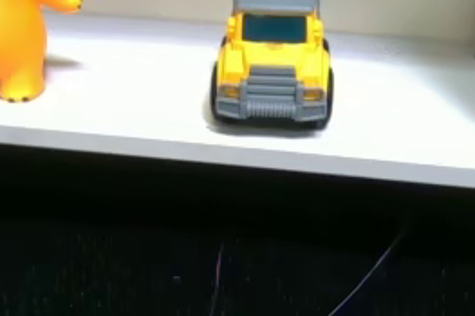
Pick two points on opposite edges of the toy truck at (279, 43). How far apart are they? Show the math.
Real size ≈ 5.2 cm
Edges: (224, 39), (327, 48)
Size in pixels = sqrt((327 - 224)^2 + (48 - 39)^2) = 103 px
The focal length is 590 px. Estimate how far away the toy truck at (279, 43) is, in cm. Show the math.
Depth = focal length * real size / size in pixels = 590 * 5.2 / 103 = 29.8 cm
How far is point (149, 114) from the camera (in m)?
0.325
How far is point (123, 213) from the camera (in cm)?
40.9
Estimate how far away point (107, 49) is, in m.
0.406
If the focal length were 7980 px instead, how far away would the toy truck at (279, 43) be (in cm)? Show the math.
Depth = focal length * real size / size in pixels = 7980 * 5.2 / 103 = 402.9 cm
